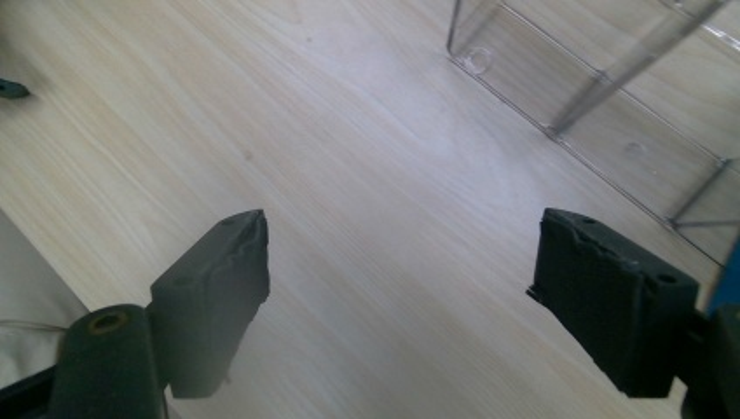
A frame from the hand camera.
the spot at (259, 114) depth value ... 24.6 cm
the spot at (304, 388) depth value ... 23.1 cm
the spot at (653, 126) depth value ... 21.0 cm
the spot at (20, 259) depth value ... 36.3 cm
